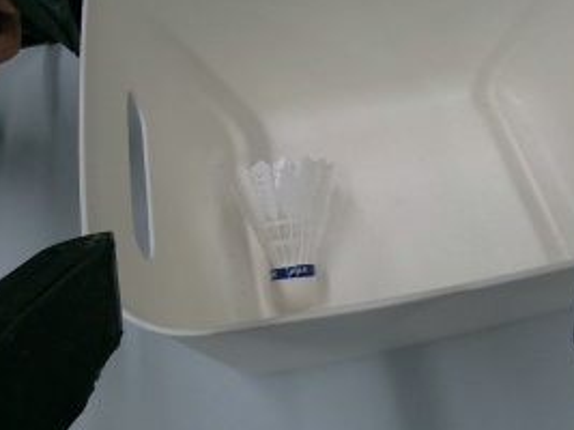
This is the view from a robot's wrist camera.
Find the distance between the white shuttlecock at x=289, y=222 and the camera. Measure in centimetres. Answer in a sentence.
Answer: The range from the camera to the white shuttlecock at x=289, y=222 is 25.9 centimetres.
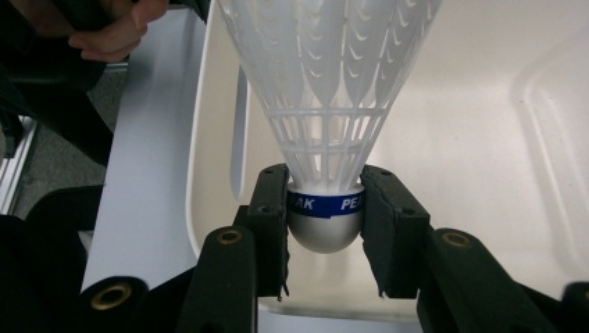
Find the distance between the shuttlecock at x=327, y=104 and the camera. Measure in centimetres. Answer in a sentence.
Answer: The range from the camera to the shuttlecock at x=327, y=104 is 6.7 centimetres.
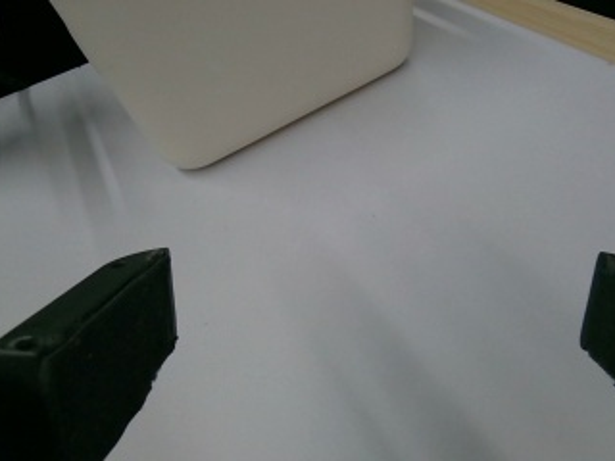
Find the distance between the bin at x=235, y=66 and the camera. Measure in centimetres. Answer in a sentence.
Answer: The range from the camera to the bin at x=235, y=66 is 28.9 centimetres.
